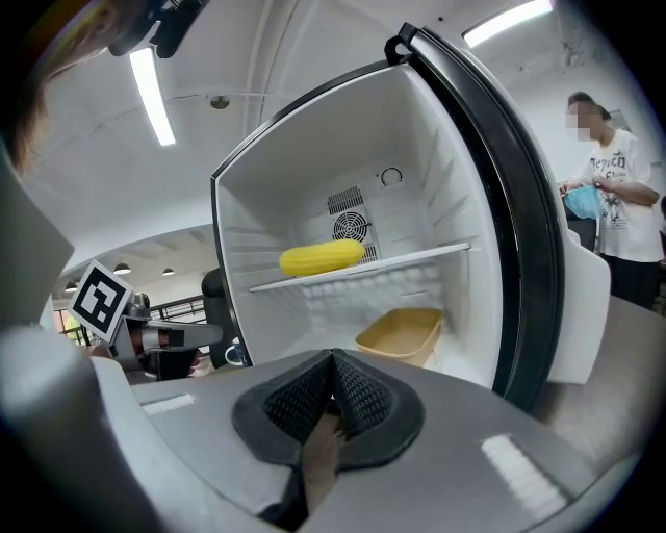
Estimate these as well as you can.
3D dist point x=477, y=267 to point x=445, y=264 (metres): 0.138
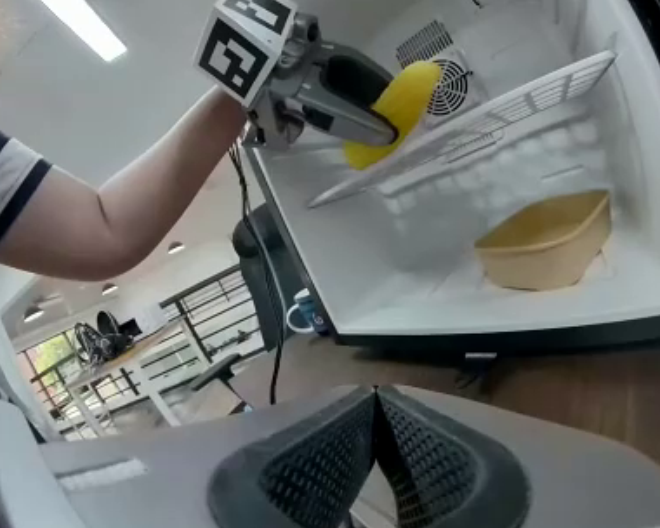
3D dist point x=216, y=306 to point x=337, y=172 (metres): 3.554
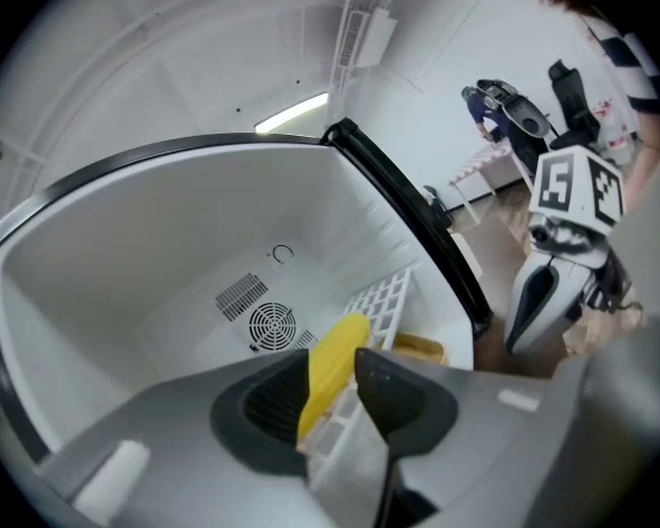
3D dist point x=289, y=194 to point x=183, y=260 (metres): 0.183
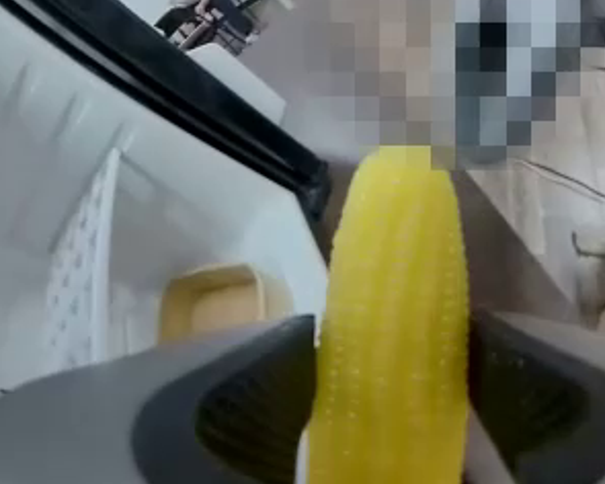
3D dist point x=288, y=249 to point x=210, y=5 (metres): 3.206
